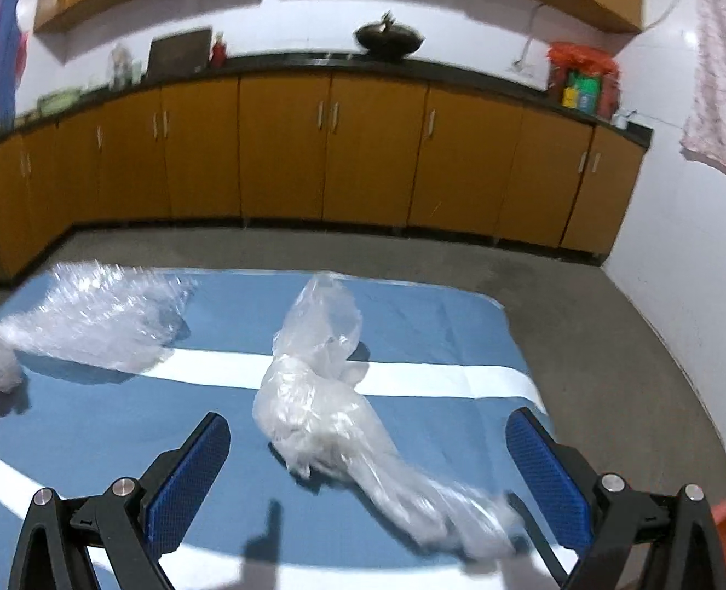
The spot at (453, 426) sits 0.18 meters from the camera.
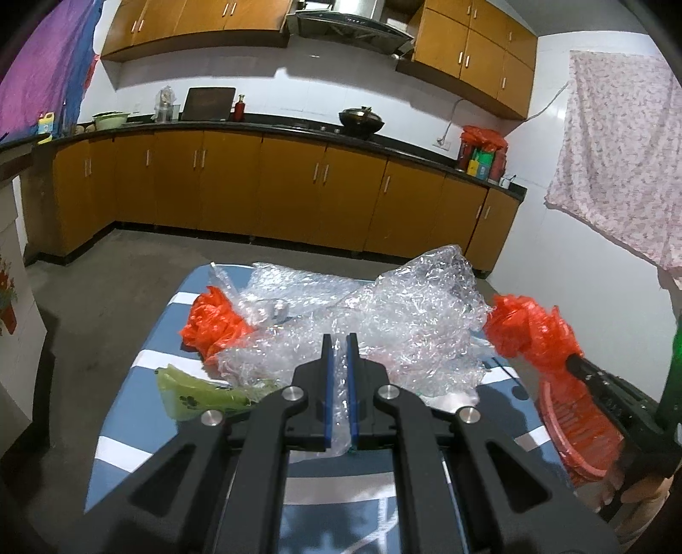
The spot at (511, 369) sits 0.36 meters from the camera.
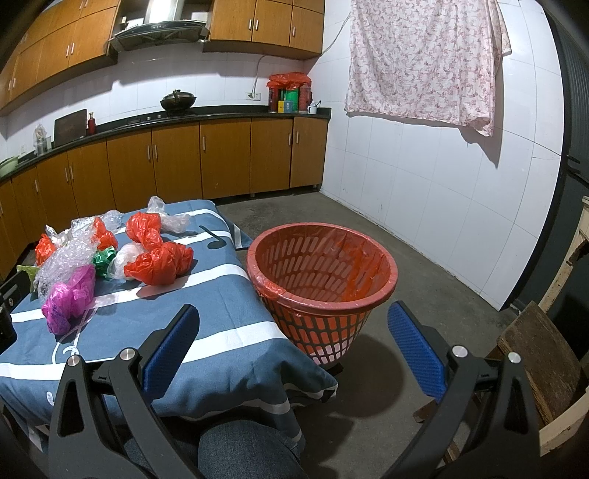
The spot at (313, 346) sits 0.38 meters from the camera.
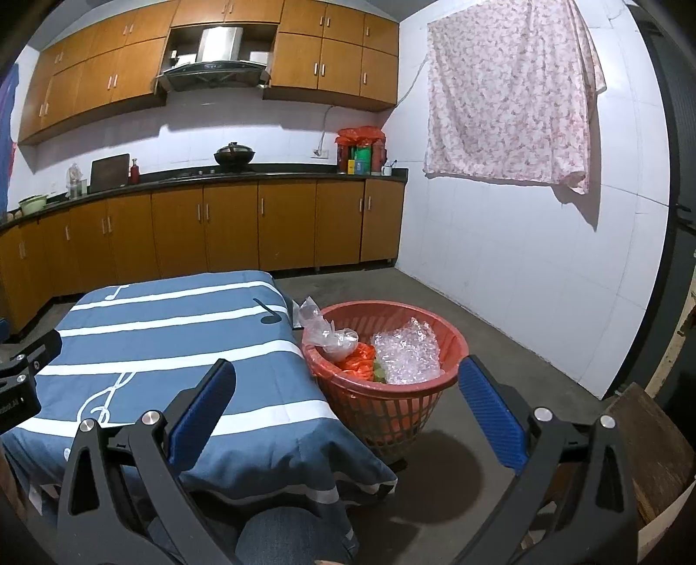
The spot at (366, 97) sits 1.86 meters from the camera.
